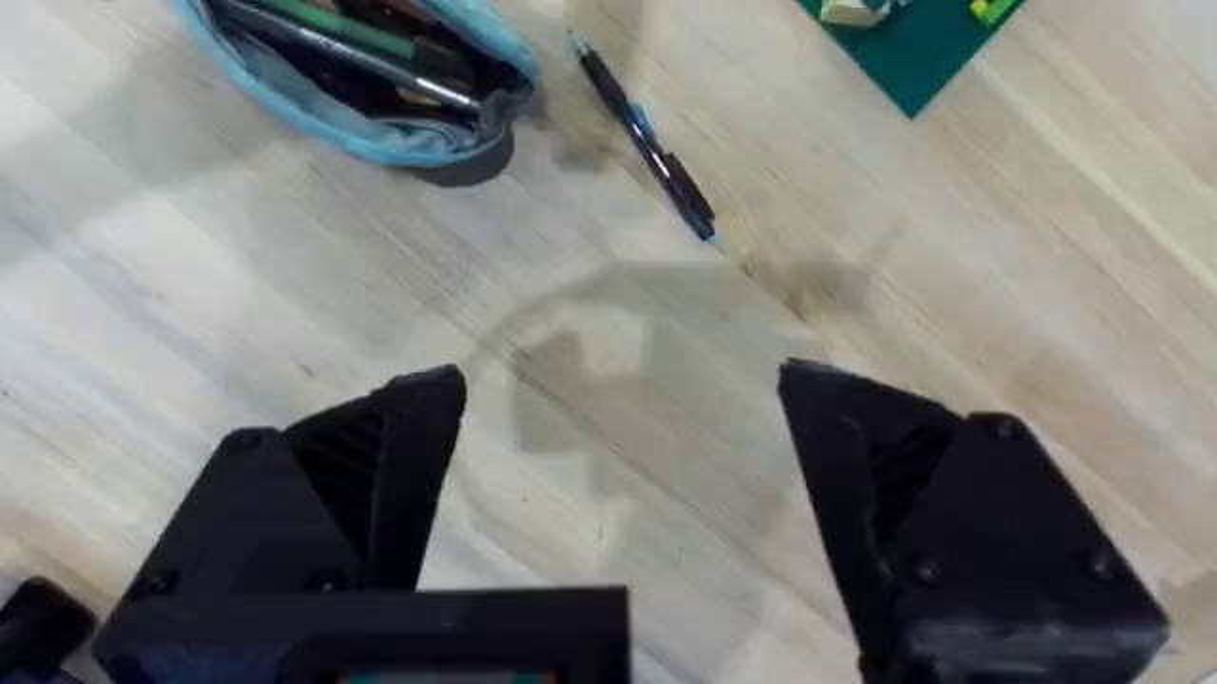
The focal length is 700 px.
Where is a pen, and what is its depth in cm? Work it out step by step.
Pixel: (647, 139)
Edge pixels: (572, 37), (714, 235)
Size in the image = sqrt((714 - 572)^2 + (235 - 37)^2) = 244 px
Physical size: about 14.1 cm
Depth = focal length * physical size / size in the image = 700 * 14.1 / 244 = 40.5 cm
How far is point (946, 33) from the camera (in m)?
0.413
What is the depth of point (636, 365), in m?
0.425
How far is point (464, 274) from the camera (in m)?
0.414
